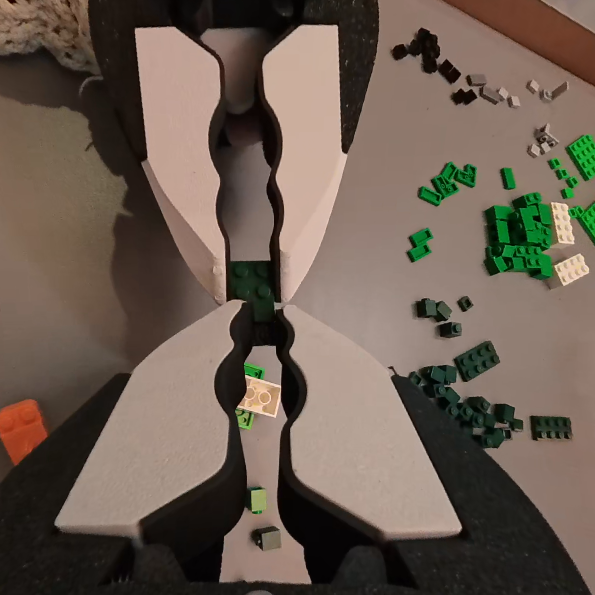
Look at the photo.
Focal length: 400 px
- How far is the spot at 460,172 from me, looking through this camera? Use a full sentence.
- The spot at 460,172 appears at a camera distance of 30.7 centimetres.
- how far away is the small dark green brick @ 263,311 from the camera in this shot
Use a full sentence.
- Relative to the camera, the small dark green brick @ 263,311 sits at a depth of 14.6 centimetres.
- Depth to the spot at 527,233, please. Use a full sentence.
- Relative to the camera, the spot at 527,233 sits at a depth of 29.7 centimetres.
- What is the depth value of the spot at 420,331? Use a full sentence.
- In this image, the depth of the spot at 420,331 is roughly 25.8 centimetres.
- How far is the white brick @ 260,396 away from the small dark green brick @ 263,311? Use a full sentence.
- The vector from the white brick @ 260,396 to the small dark green brick @ 263,311 has a length of 6.4 centimetres.
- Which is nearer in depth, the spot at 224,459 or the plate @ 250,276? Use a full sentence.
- From the camera's viewpoint, the closer of the spot at 224,459 and the plate @ 250,276 is the spot at 224,459.
